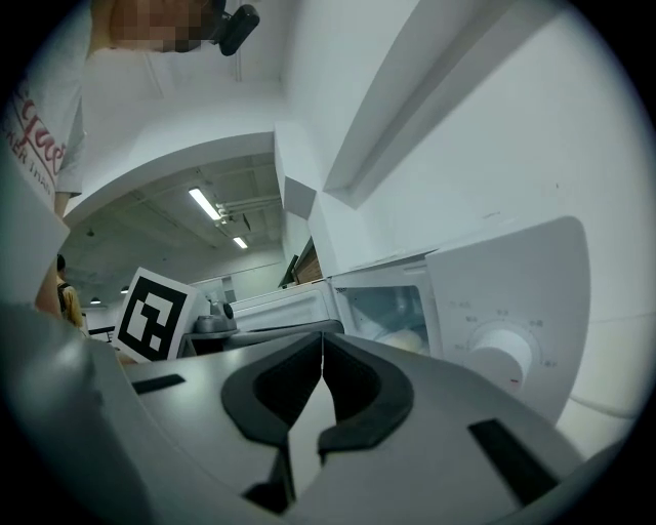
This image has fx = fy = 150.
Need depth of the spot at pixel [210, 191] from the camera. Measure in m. Roughly 2.544 m.
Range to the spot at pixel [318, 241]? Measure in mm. Roughly 1051 mm.
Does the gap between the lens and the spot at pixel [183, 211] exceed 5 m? Nope.
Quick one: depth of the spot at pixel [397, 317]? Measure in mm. Roughly 470 mm.
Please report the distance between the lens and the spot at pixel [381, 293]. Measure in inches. Roughly 18.9 in.
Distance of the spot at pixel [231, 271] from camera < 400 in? Yep.
